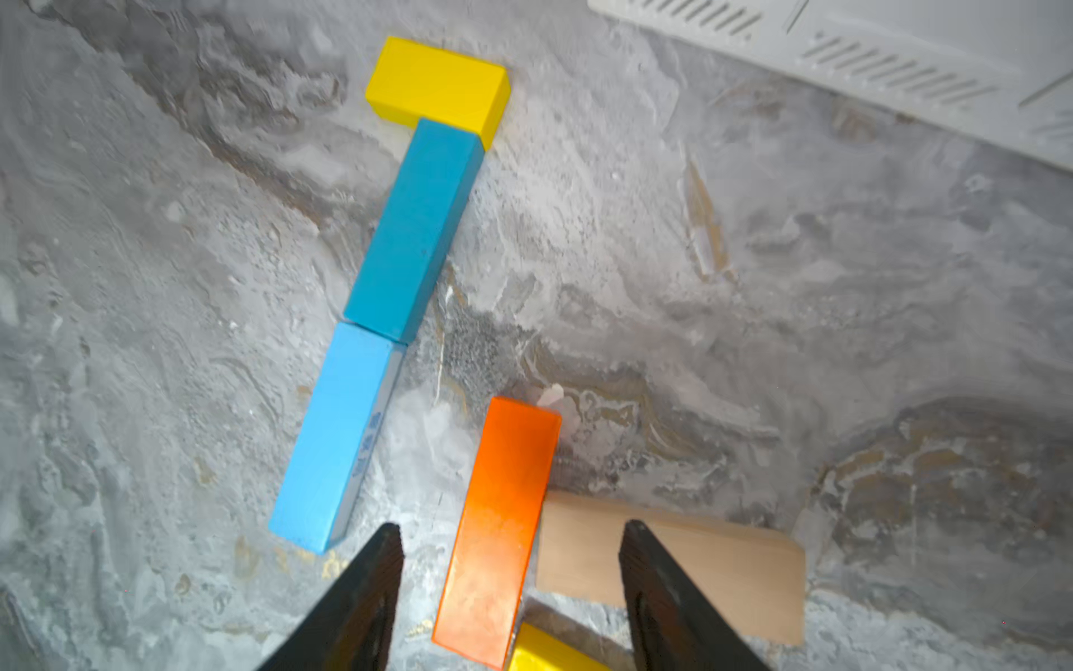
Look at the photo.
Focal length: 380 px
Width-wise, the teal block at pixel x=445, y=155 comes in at 3 cm.
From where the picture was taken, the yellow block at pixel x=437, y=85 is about 17 cm away.
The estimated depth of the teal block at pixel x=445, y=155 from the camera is 17 cm.
